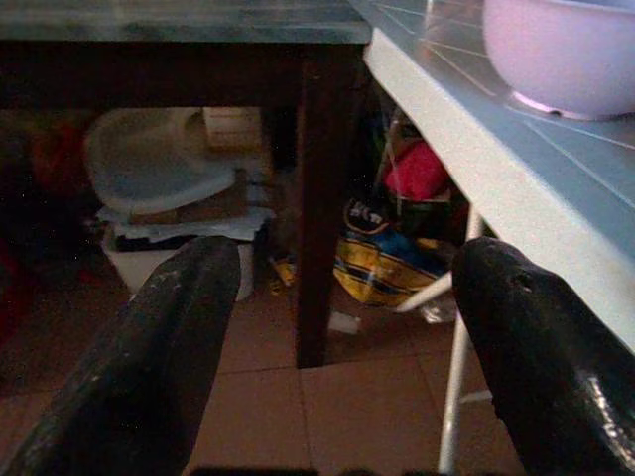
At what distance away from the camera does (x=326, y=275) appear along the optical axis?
676mm

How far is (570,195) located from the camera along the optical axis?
0.626 feet

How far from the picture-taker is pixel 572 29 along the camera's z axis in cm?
19.9

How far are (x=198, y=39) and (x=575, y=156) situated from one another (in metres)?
0.33

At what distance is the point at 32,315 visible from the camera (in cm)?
90.8

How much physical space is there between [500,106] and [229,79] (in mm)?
276

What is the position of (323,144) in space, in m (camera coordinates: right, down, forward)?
(0.001, -0.115, 0.496)

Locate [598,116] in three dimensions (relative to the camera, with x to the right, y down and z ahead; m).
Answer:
(0.162, -0.071, 0.236)

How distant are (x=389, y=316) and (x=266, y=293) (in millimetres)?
306

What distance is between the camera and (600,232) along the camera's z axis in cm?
17.1

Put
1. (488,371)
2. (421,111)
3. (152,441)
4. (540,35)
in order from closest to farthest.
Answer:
(152,441) → (488,371) → (540,35) → (421,111)

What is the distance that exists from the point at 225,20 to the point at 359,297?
0.63 m

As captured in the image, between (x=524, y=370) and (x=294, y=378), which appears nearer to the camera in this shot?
(x=524, y=370)

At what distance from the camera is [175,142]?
0.94 meters

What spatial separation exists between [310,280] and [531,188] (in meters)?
0.50

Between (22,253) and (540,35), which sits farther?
(22,253)

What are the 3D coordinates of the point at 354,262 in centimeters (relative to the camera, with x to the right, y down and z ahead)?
(6.9, 5.4, 88.2)

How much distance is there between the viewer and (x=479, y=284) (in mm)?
89

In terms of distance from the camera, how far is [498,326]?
0.258 feet

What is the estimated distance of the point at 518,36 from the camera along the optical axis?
227 mm

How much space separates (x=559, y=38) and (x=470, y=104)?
0.216 feet

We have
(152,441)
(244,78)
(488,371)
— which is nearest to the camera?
(152,441)

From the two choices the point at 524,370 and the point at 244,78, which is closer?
the point at 524,370
